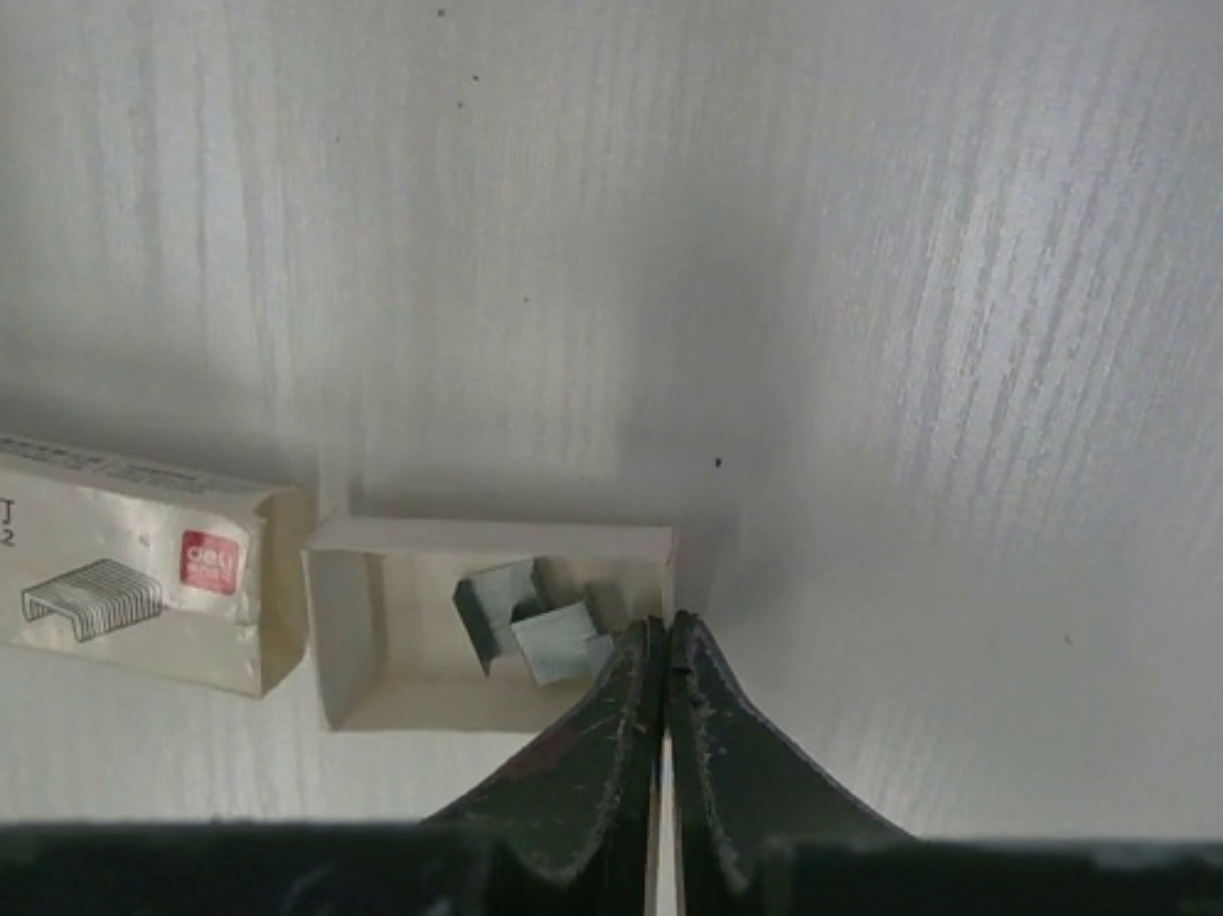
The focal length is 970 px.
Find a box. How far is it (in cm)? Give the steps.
Location: (148, 567)
Opposite edges: (84, 655), (122, 459)
Span in pixels = √((122 - 84)² + (655 - 459)²) = 200 px
Physical span ≈ 3.0 cm
Depth = focal length × physical span / span in pixels = 970 × 3.0 / 200 = 14.6 cm
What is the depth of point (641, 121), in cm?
12.3
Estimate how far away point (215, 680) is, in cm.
14.4
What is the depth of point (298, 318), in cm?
13.7
